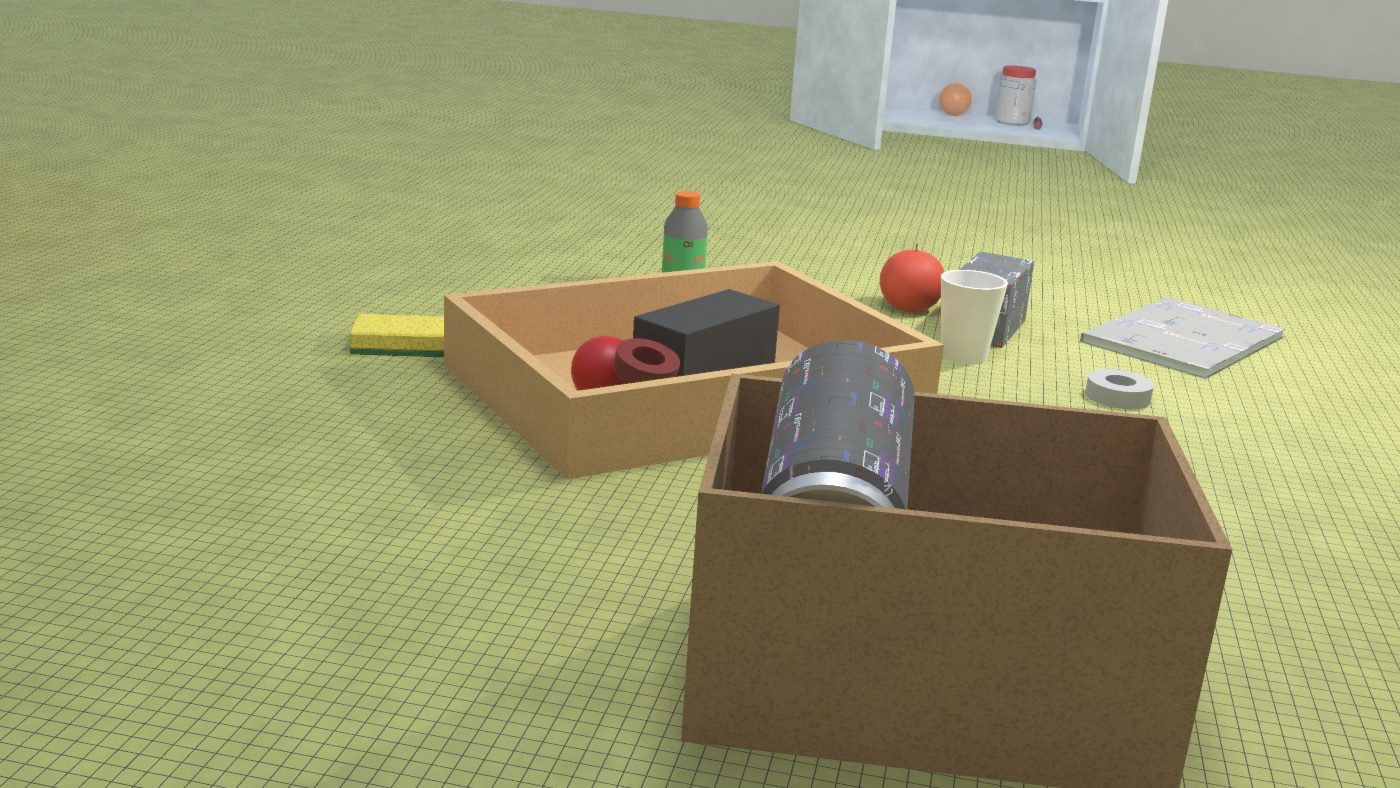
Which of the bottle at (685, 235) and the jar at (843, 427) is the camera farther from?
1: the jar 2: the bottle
2: the bottle
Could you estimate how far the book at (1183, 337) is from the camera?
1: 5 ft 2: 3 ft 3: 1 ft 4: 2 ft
1: 5 ft
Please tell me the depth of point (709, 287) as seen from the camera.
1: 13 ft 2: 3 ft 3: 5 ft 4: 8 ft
3: 5 ft
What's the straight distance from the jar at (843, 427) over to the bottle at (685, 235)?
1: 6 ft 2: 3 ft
2: 3 ft
